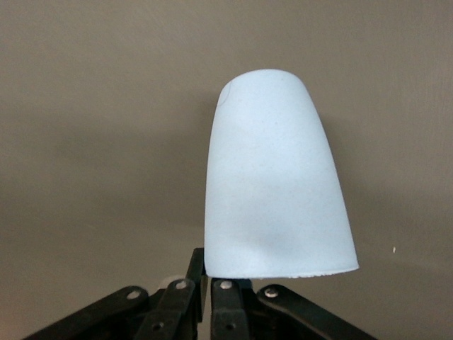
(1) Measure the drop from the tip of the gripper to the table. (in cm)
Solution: 8.8 centimeters.
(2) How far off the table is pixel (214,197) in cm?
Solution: 11.6 centimeters.
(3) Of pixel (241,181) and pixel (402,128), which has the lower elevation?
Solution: Pixel (402,128).
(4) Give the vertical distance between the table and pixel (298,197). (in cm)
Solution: 12.4 centimeters.
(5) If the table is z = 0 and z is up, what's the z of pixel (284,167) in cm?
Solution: 11.8 centimeters.
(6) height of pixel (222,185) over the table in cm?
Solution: 11.6 centimeters.
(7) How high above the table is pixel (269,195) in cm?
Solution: 12.5 centimeters.
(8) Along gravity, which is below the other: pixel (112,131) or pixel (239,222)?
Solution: Pixel (112,131).
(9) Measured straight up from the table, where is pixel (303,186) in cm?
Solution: 12.1 centimeters.
